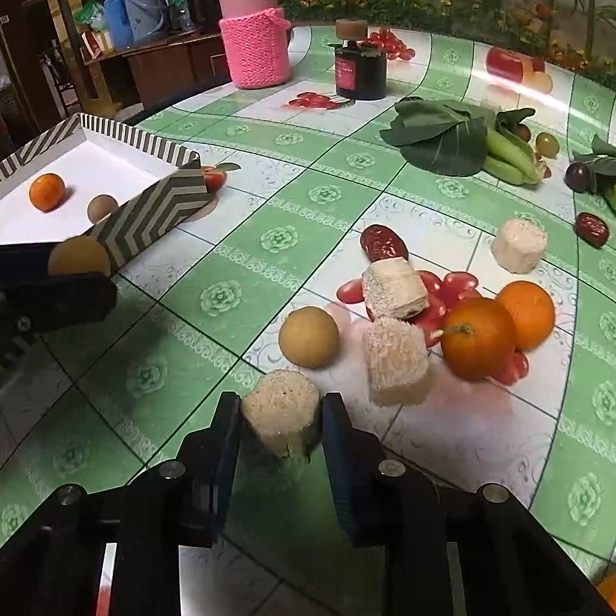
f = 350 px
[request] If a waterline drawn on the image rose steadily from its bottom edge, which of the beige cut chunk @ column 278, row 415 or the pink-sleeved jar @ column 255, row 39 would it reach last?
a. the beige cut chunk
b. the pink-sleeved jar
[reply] b
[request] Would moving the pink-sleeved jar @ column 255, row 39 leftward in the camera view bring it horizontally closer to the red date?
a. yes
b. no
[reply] b
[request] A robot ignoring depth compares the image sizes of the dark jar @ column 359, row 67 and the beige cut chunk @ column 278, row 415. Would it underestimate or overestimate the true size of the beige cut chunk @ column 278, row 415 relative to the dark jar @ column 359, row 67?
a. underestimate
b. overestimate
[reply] b
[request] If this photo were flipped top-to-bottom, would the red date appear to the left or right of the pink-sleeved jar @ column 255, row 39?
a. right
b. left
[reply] a
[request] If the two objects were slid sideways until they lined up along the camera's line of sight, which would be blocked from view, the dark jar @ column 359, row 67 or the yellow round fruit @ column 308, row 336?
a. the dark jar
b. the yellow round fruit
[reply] a
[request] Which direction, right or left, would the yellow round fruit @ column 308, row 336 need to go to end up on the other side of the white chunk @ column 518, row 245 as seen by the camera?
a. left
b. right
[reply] b
